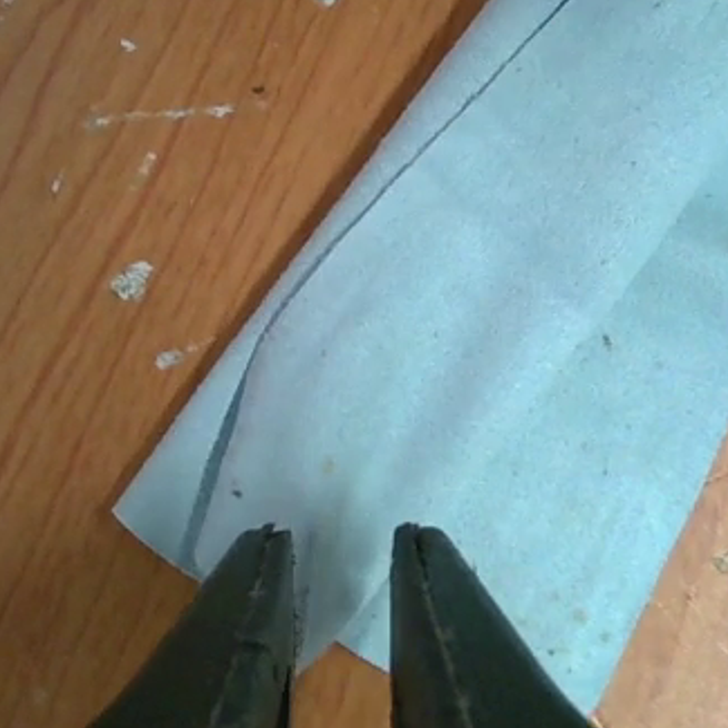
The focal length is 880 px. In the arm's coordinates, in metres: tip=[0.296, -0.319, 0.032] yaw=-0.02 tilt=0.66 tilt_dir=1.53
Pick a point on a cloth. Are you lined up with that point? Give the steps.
Cloth: pixel (502, 357)
Spot straight below the gripper: (339, 566)
Error right in the picture ≈ 0.021 m
Error up in the picture ≈ 0.026 m
Picture right, in the arm's axes = (cos(yaw), sin(yaw)) = (cos(-0.02), sin(-0.02)) = (1.000, -0.020)
Picture up, in the arm's axes = (-sin(yaw), cos(yaw)) = (0.020, 1.000)
Move = error right × picture right + error up × picture up = 0.021 × (1.000, -0.020) + 0.026 × (0.020, 1.000) = (0.022, 0.026) m
Goal = tip + move = (0.296, -0.319) + (0.022, 0.026) = (0.318, -0.293) m
Distance to move = √(0.022² + 0.026²) = 0.034 m
Lined up (within 0.02 m)? 0.034 ≥ 0.02, so no
